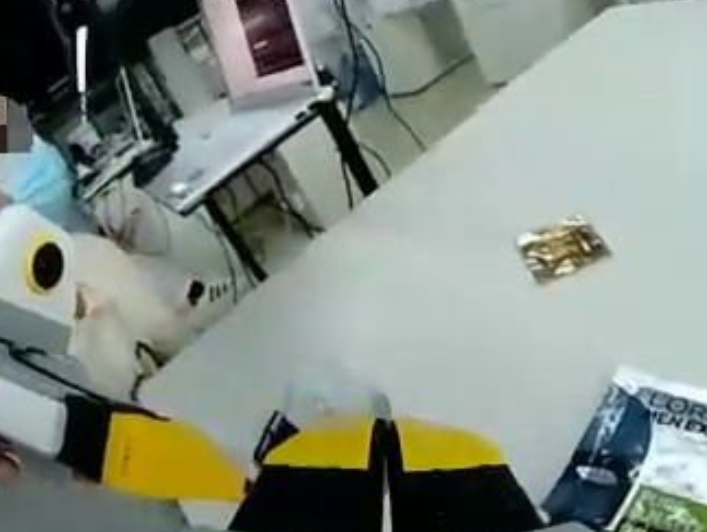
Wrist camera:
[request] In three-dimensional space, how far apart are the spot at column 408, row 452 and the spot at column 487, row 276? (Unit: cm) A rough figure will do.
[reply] Just about 29 cm.
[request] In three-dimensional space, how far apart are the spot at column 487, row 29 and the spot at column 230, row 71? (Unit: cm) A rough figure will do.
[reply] Just about 231 cm.
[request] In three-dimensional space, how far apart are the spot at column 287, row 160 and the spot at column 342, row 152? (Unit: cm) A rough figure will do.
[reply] Just about 129 cm.
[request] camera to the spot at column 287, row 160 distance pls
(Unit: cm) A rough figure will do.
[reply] About 205 cm.
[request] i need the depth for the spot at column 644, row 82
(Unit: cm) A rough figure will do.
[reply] Estimated at 49 cm.
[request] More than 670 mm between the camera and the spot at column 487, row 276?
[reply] nope
